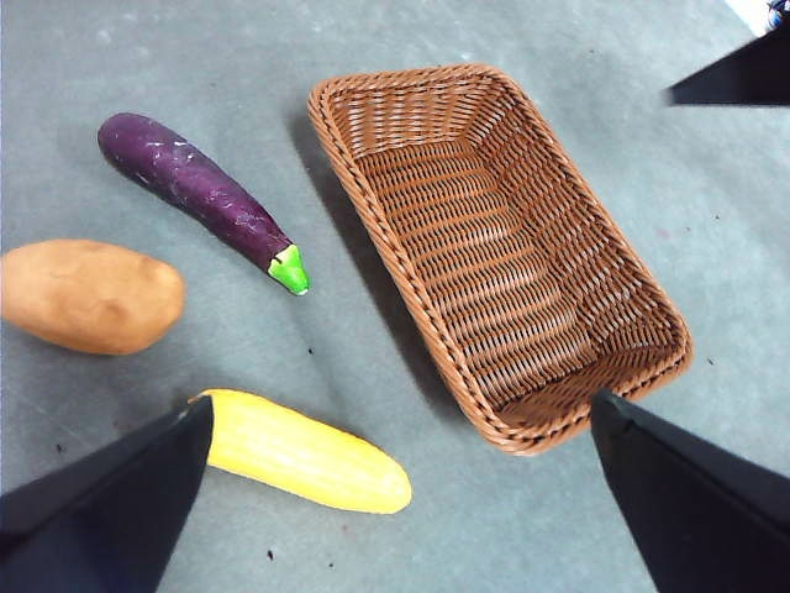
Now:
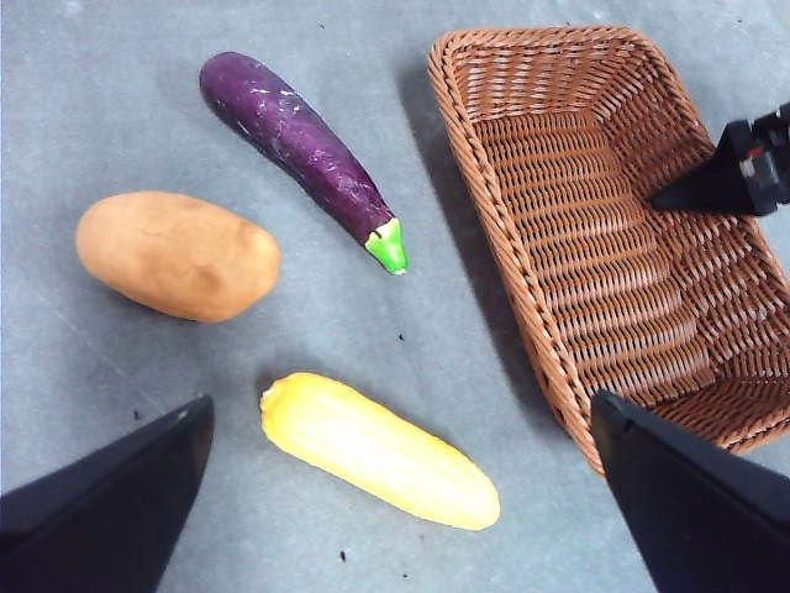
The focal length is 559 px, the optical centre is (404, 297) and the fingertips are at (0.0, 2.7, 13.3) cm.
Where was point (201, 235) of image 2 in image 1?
[105, 273]
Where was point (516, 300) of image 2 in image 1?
[406, 303]
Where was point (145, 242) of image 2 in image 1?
[51, 284]
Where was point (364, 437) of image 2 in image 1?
[276, 438]
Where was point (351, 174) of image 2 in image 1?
[246, 209]
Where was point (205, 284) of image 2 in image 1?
[113, 317]
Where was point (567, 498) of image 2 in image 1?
[476, 476]
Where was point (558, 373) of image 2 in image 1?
[447, 360]
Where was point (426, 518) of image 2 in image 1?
[345, 508]
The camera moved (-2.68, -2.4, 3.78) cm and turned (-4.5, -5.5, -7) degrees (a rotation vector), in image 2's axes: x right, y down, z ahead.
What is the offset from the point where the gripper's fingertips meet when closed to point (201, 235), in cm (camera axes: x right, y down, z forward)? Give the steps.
In image 1: (105, 273)
Lens distortion: small
With the camera's turn undone = (105, 273) rotated by (4.5, 5.5, 7) degrees = (176, 199)
Parallax in y = 199 - 235 = -36 px
Pixels from centre = 199 - 297 = -98 px
Depth = (focal length * move down - pixels from centre * move ahead) / parallax = (559 * (-2.4) - (-98) * 3.78) / (-36) = (-1341.6 - (-370.44)) / (-36) = -971.16 / (-36) = 27.0 cm
Right of the camera = (x - centre x) * depth / focal length = (201 - 404) * 27.0 / 559 = -9.8 cm
Down from the camera = (y - centre y) * depth / focal length = (235 - 297) * 27.0 / 559 = -3.0 cm
From the fingertips = (right, down, depth) - fingertips = (-9.8, -3.0, 27.0) - (0.0, 2.7, 13.3) = (-9.8, -5.7, 13.7) cm
Between the fingers? no
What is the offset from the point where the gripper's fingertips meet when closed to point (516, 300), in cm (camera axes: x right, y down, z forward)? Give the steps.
In image 1: (406, 303)
Lens distortion: small
With the camera's turn undone = (406, 303) rotated by (4.5, 5.5, 7) degrees = (462, 263)
Parallax in x = 462 - 516 = -54 px
Pixels from centre = 462 - 404 = 58 px
Depth = (focal length * move right - pixels from centre * move ahead) / parallax = (559 * (-2.68) - 58 * 3.78) / (-54) = (-1498.12 - 219.24) / (-54) = -1717.36 / (-54) = 31.8 cm
Right of the camera = (x - centre x) * depth / focal length = (516 - 404) * 31.8 / 559 = 6.4 cm
Down from the camera = (y - centre y) * depth / focal length = (300 - 297) * 31.8 / 559 = 0.2 cm
From the fingertips = (right, down, depth) - fingertips = (6.4, 0.2, 31.8) - (0.0, 2.7, 13.3) = (6.4, -2.5, 18.5) cm
Between the fingers? no
